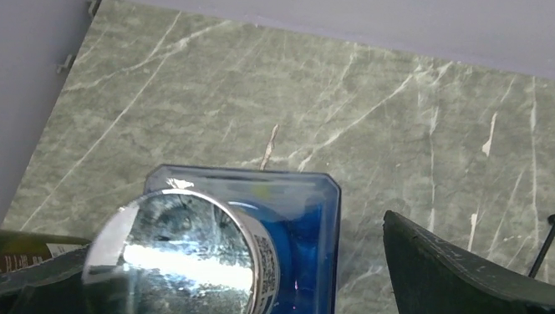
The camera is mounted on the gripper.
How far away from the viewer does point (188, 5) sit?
460 millimetres.
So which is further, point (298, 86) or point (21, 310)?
Point (298, 86).
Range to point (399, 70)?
399 millimetres.
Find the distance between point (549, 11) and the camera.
302 millimetres.
